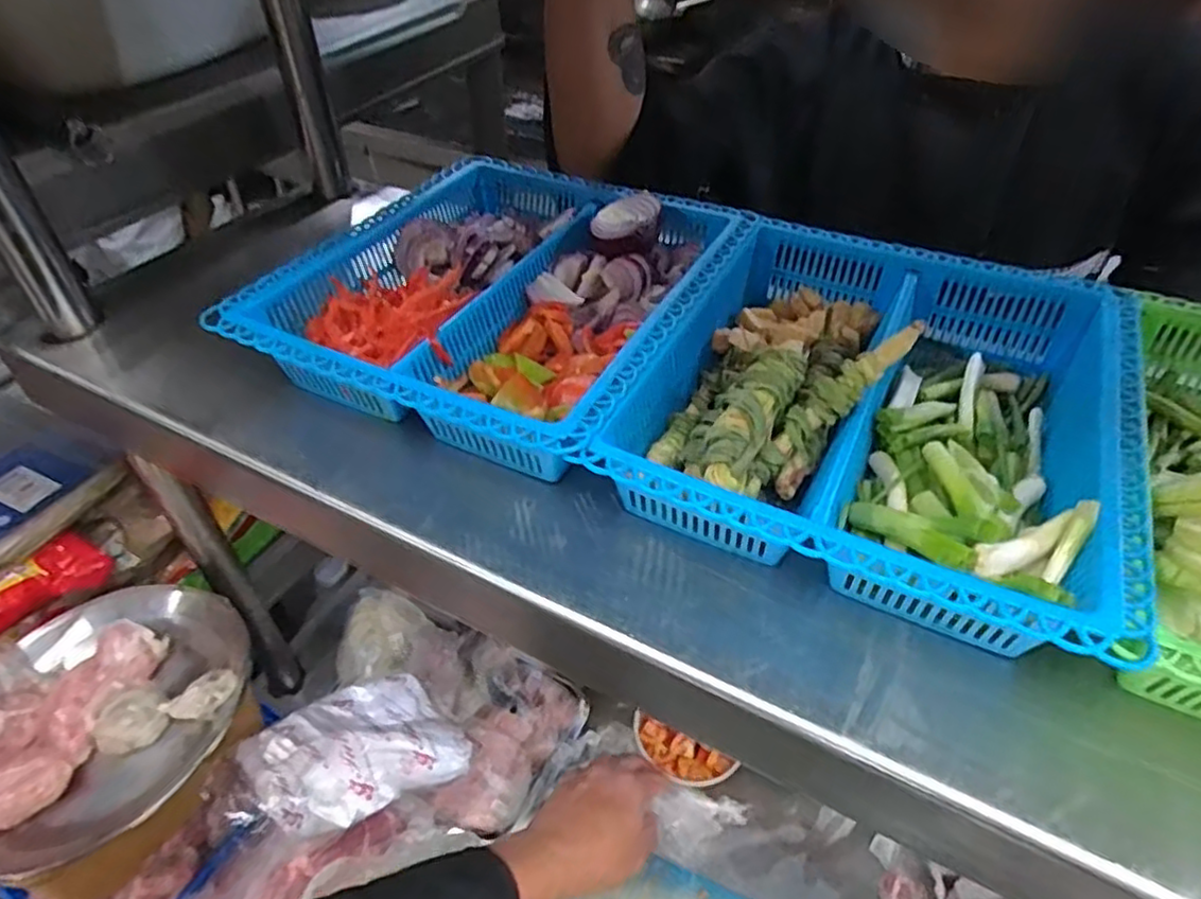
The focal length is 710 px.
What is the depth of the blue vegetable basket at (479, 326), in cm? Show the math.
Edges: (201, 322), (735, 218)
Actual span ≈ 33.0 cm
Span in pixels = √((735 - 201)² + (322 - 218)²) = 544 px
Depth = focal length · actual span / span in pixels = 710 · 33.0 / 544 = 43.1 cm
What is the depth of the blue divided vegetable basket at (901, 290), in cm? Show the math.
Edges: (581, 459), (1152, 572)
Actual span ≈ 29.5 cm
Span in pixels = √((1152 - 581)² + (572 - 459)²) = 582 px
Depth = focal length · actual span / span in pixels = 710 · 29.5 / 582 = 36.0 cm
